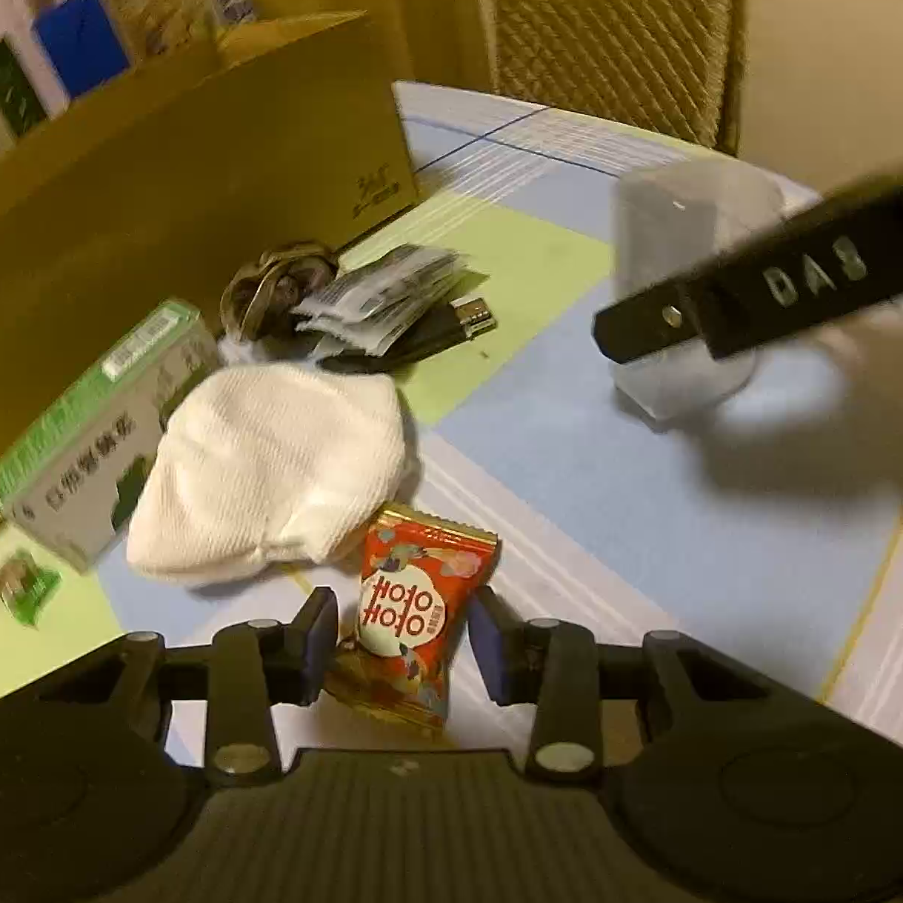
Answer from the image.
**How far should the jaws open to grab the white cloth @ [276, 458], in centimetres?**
Roughly 8.8 cm.

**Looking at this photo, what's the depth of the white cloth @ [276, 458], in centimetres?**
Roughly 18.0 cm.

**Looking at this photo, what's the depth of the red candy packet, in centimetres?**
Roughly 15.4 cm.

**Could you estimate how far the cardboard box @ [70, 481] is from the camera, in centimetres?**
Roughly 19.3 cm.

